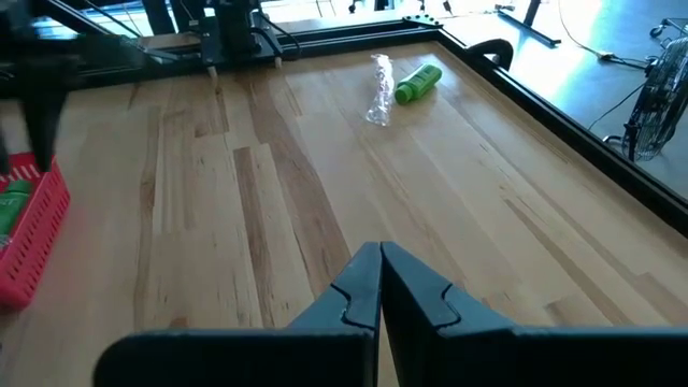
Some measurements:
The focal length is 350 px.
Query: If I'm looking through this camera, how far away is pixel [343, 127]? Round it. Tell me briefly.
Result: Pixel [343, 127] is at a depth of 46 centimeters.
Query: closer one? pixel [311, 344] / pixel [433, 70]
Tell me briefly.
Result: Between pixel [433, 70] and pixel [311, 344], the nearer to the camera turns out to be pixel [311, 344].
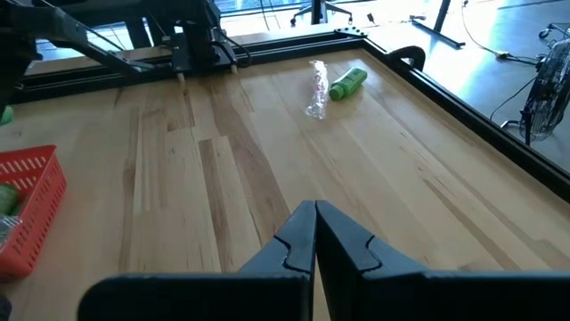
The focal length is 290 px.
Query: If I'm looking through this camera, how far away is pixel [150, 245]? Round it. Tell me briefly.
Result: Pixel [150, 245] is at a depth of 31 centimeters.
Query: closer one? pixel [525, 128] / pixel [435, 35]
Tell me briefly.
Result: Between pixel [435, 35] and pixel [525, 128], the nearer to the camera turns out to be pixel [525, 128].
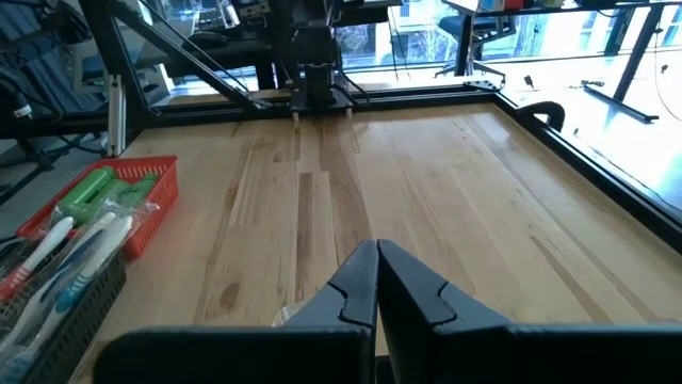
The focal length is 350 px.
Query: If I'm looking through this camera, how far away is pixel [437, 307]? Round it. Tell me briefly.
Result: Pixel [437, 307] is at a depth of 6 centimeters.
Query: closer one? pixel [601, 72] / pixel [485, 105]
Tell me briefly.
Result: Between pixel [485, 105] and pixel [601, 72], the nearer to the camera turns out to be pixel [485, 105].
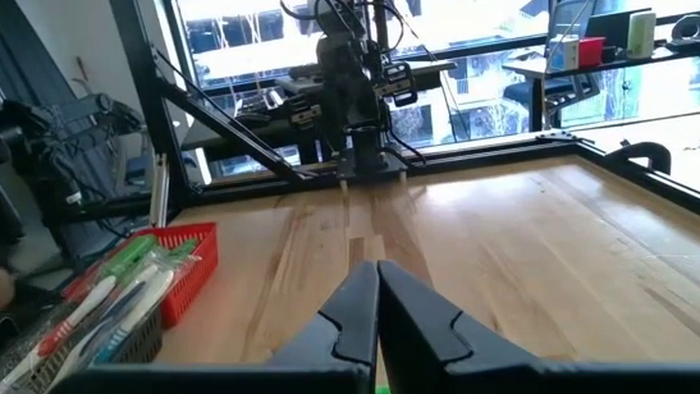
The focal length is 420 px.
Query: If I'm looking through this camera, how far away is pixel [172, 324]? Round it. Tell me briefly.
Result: Pixel [172, 324] is at a depth of 41 centimeters.
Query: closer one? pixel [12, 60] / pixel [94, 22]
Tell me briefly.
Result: Between pixel [94, 22] and pixel [12, 60], the nearer to the camera turns out to be pixel [12, 60].
